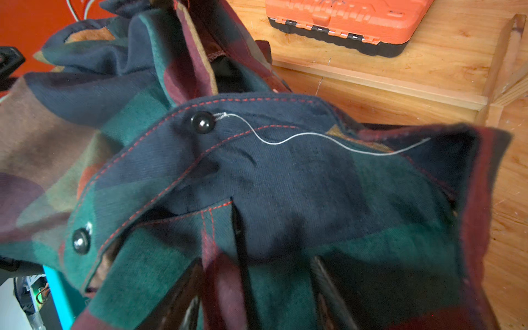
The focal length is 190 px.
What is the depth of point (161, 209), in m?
0.100
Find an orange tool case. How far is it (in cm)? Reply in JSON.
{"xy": [373, 26], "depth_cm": 28.0}
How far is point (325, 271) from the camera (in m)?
0.079
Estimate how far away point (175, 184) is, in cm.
9.5
